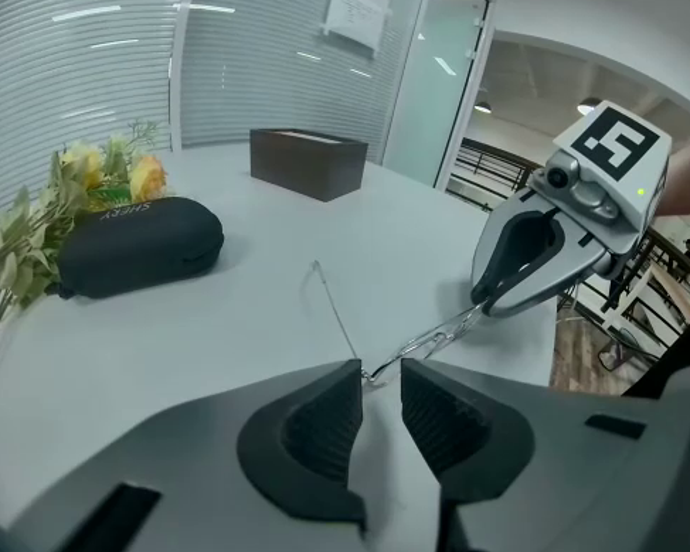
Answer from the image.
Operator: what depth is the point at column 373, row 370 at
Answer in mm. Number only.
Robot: 148
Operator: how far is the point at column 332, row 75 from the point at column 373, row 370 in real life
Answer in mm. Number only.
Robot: 1167
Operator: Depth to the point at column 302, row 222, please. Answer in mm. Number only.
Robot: 292
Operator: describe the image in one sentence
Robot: Two grippers work over a white table, one holding what looks like a thin pair of glasses, with a black zip-style case, yellow and orange flowers and a dark brown box behind them.
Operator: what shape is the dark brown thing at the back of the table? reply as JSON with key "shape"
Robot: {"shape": "rectangular box"}
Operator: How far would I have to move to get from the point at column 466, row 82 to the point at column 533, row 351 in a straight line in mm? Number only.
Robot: 2503
